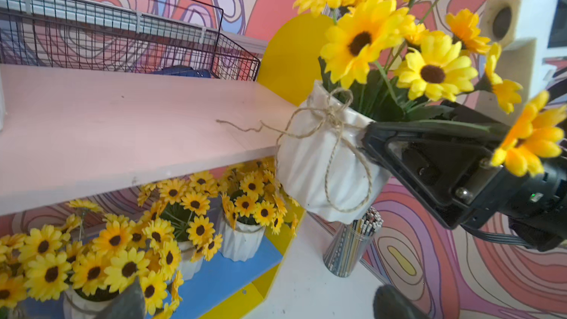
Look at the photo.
Question: Can you say whether the blue board at (224, 276) must move left to come in line with the gripper, which is not moving? Format: JSON
Answer: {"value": false}

Question: Hey, can you tell me whether the sunflower pot at (242, 239) is to the left of the gripper? Format: JSON
Answer: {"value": true}

Question: would the gripper's fingertips end up beyond the blue board at (224, 276) after going 20 inches forward? Format: JSON
Answer: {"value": true}

